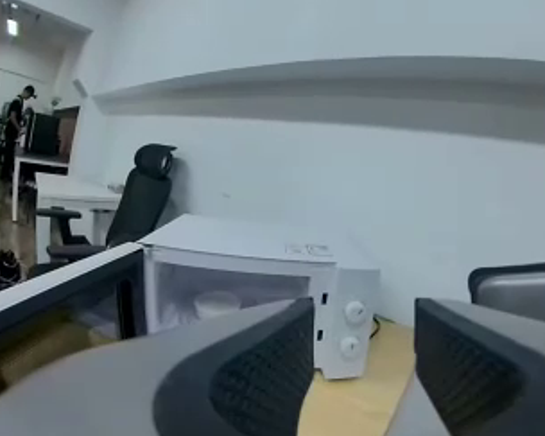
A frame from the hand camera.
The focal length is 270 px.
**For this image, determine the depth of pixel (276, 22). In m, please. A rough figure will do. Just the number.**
0.84

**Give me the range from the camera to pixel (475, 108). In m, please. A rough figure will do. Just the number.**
0.55

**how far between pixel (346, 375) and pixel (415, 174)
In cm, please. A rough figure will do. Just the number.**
55

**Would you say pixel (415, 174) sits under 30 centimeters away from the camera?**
No

